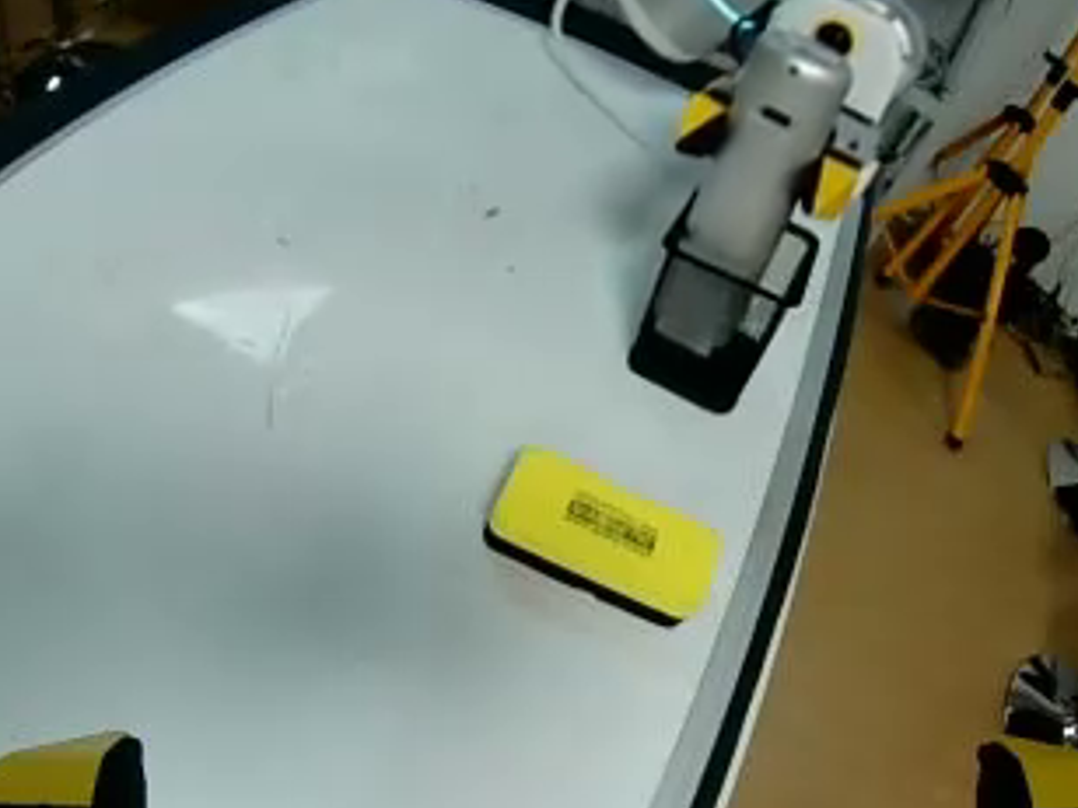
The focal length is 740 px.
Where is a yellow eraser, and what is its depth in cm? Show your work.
Location: (561, 519)
Edge pixels: (501, 489), (709, 590)
Size in the image = sqrt((709 - 501)^2 + (590 - 489)^2) = 231 px
Real size ≈ 11.1 cm
Depth = focal length * real size / size in the image = 740 * 11.1 / 231 = 35.6 cm
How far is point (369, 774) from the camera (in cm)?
28.0
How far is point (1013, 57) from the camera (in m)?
1.75
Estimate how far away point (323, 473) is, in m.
0.35
